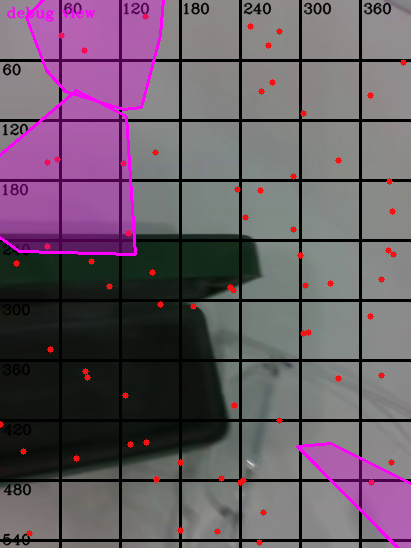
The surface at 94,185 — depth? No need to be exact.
roughly 257 millimetres

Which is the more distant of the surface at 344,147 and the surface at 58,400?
the surface at 344,147

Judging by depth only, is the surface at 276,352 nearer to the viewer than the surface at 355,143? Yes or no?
yes

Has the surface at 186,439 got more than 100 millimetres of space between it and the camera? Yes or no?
yes

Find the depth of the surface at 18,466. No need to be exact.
roughly 210 millimetres

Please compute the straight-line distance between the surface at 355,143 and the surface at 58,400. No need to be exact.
roughly 237 millimetres

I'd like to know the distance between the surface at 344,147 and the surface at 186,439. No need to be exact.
roughly 204 millimetres

